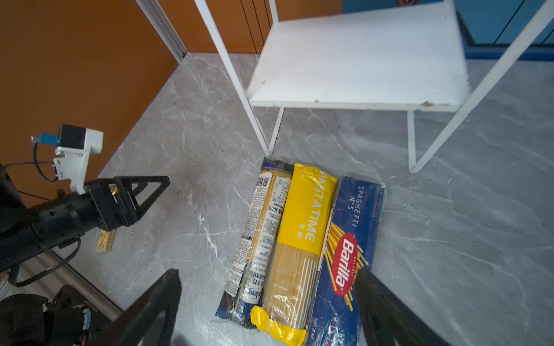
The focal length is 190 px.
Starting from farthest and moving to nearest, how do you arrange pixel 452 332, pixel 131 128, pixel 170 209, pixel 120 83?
pixel 131 128 > pixel 120 83 > pixel 170 209 > pixel 452 332

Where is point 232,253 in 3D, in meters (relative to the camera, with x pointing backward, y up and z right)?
(-0.377, -0.156, -0.073)

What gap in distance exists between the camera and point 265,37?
0.61 metres

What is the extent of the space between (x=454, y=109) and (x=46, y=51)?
0.83m

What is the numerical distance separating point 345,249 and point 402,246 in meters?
0.10

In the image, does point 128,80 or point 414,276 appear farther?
point 128,80

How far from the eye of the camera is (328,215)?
34.7cm

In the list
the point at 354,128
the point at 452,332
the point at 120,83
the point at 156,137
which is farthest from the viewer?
the point at 120,83

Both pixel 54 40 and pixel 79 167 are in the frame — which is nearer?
pixel 79 167

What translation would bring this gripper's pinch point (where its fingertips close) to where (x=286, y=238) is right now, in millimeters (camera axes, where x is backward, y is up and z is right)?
(-241, -64, 28)

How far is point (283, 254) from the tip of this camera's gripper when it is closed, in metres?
0.25

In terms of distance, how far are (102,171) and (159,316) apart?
2.229 ft

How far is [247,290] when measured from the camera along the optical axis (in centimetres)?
31.2

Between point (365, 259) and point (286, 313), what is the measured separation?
0.457 ft

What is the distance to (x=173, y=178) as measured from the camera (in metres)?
0.50

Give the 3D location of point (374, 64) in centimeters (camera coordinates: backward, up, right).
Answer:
(-28.0, 13.9, 14.9)

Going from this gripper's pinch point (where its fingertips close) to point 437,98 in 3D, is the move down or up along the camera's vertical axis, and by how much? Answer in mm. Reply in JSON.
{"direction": "up", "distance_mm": 127}

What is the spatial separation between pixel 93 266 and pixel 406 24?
752mm

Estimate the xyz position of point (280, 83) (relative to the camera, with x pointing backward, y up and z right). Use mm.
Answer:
(-311, 126, 17)

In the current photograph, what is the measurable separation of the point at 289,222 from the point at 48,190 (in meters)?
0.69

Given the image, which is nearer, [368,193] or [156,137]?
[368,193]

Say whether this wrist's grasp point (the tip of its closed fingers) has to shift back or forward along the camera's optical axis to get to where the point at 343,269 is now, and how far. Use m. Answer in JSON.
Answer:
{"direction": "forward", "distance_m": 0.188}

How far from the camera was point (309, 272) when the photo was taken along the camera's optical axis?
11.89 inches

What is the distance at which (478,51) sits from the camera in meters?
0.44

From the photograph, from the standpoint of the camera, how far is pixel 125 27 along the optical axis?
0.61 metres

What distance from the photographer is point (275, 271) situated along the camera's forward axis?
320 millimetres

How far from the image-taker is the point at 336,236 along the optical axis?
30.7 centimetres
